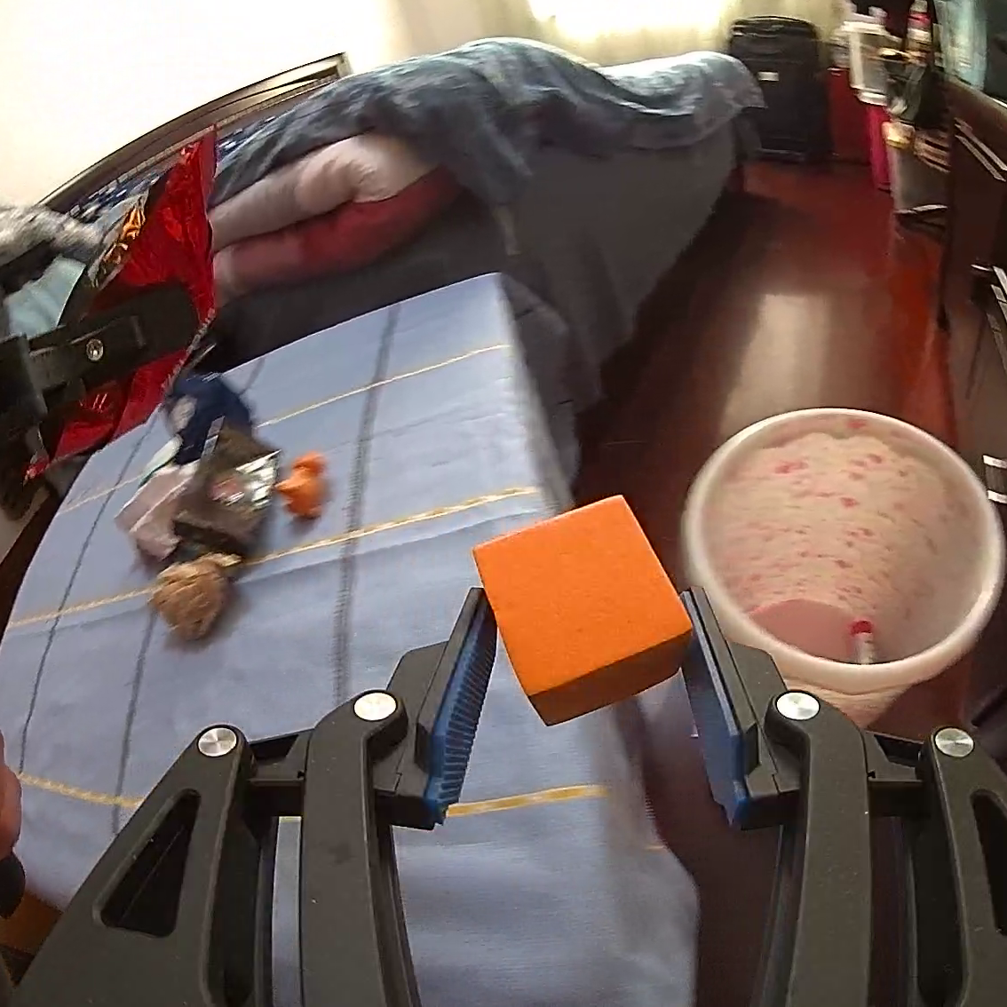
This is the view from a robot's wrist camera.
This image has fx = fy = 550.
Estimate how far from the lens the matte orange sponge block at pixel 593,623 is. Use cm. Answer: Its depth is about 9.9 centimetres.
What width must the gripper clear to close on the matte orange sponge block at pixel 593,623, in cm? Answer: The matte orange sponge block at pixel 593,623: about 3.4 centimetres.
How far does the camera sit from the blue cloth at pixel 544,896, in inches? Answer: Looks like 5.6 inches.
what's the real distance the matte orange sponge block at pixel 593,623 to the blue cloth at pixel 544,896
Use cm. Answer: Looks like 12.7 centimetres.
